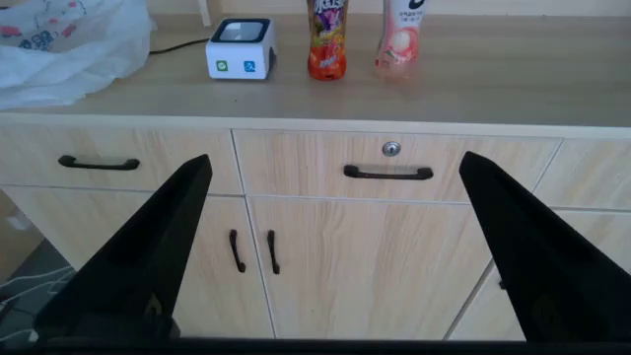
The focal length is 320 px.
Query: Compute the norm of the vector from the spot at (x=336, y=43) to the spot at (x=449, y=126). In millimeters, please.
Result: Around 171 millimeters.
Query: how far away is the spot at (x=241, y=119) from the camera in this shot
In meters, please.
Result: The spot at (x=241, y=119) sits about 0.368 meters away.
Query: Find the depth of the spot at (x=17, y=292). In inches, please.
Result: Estimated at 44.5 inches.
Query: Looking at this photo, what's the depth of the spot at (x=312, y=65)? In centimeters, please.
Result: That's 42.0 centimeters.
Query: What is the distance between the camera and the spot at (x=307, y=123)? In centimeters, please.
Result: Roughly 36.1 centimeters from the viewpoint.
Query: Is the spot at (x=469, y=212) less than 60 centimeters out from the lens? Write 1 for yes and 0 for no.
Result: 1
